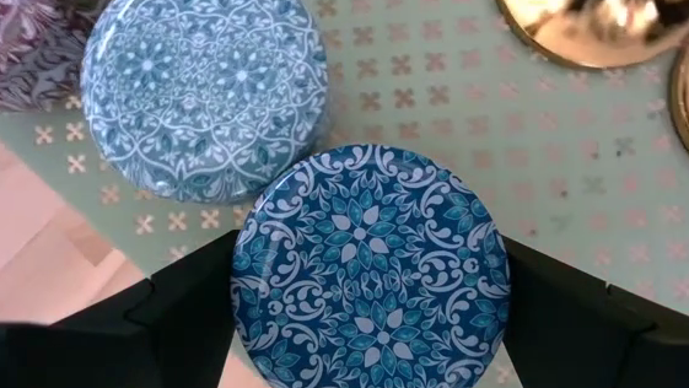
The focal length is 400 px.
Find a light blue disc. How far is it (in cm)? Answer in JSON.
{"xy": [200, 77], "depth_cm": 9.3}
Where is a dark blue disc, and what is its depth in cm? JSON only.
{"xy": [370, 256], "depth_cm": 8.6}
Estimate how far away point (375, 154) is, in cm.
8.7
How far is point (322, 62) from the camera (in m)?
0.094
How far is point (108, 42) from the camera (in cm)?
9.5
